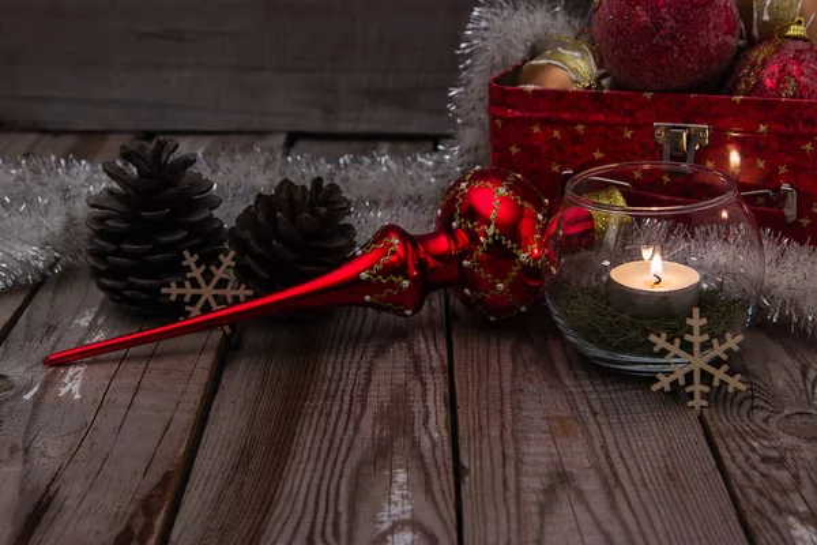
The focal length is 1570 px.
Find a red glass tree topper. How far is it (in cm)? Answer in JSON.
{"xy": [411, 267], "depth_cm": 78.5}
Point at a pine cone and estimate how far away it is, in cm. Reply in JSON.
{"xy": [151, 225], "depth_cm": 82.9}
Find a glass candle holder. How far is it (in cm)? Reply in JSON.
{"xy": [651, 260], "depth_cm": 75.4}
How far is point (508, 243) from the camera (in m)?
0.78
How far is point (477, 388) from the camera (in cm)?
76.0
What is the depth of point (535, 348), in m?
0.79
